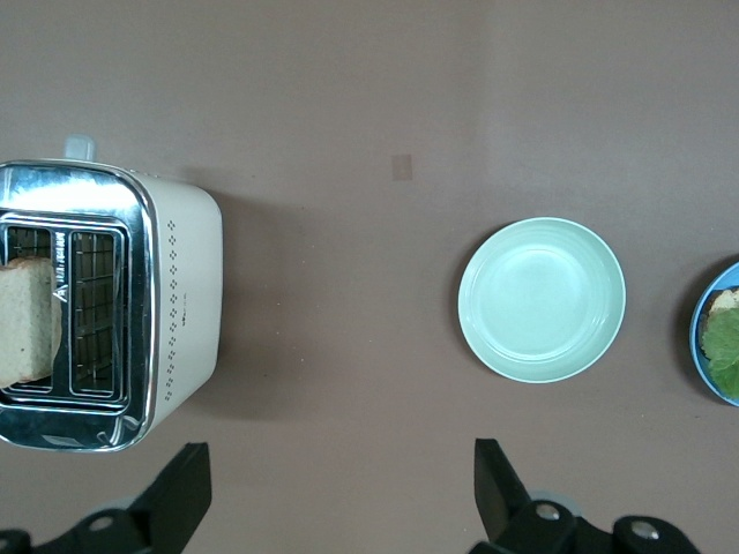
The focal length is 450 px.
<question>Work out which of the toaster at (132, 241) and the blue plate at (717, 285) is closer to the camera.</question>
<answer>toaster</answer>
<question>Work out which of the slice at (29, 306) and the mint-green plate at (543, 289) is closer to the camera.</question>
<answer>slice</answer>
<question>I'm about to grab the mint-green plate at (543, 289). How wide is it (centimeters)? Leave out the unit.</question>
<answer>19.9</answer>
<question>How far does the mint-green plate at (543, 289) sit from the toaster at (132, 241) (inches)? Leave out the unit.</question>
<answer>17.4</answer>
